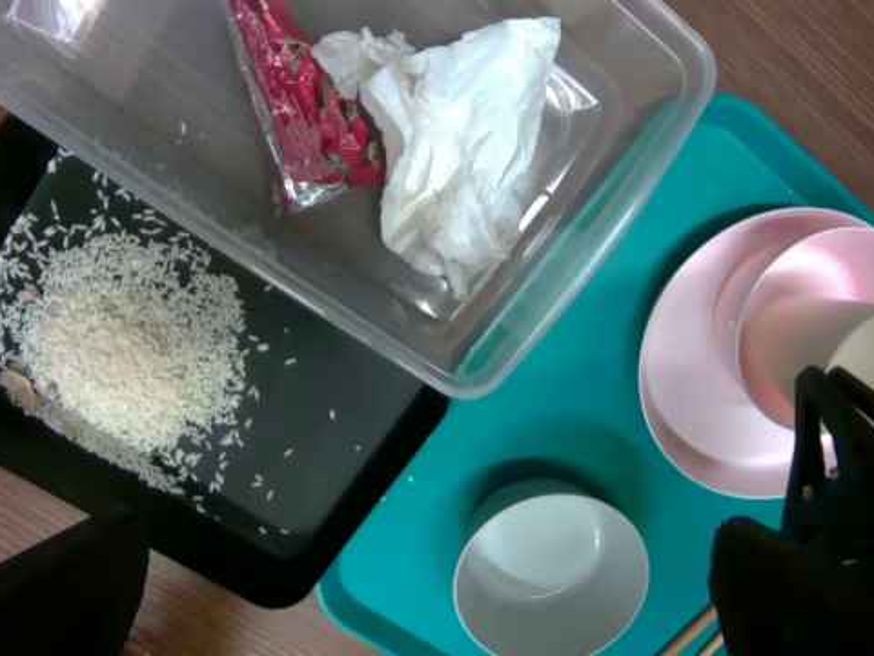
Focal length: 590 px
the black tray located at 270,573 lateral side relative to the gripper:
left
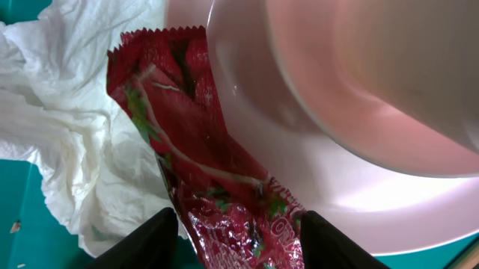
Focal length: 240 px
the white napkin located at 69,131 lateral side relative to the gripper:
left
